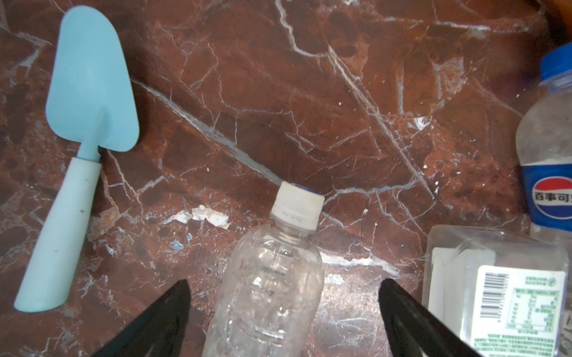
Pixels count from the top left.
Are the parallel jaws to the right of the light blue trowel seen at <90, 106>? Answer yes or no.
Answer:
Yes
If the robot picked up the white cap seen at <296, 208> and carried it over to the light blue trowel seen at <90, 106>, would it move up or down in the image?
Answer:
up
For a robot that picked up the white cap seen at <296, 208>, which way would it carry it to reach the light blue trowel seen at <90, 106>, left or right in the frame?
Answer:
left
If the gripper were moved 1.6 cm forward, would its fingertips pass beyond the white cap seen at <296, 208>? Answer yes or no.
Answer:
No
